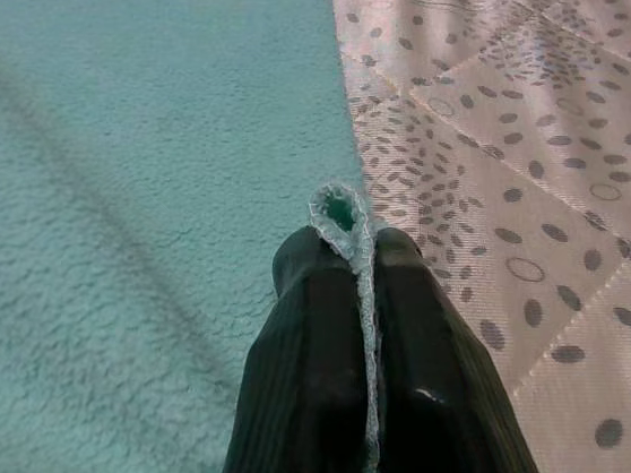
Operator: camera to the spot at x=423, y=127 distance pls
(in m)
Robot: 0.171 meters
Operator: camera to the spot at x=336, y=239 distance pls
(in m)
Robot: 0.081 meters
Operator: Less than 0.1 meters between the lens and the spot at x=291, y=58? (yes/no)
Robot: no
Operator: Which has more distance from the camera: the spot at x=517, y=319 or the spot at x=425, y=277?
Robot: the spot at x=517, y=319
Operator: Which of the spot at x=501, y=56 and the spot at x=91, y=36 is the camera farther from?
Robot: the spot at x=501, y=56
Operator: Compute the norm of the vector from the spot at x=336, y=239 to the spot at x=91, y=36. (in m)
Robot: 0.149 meters
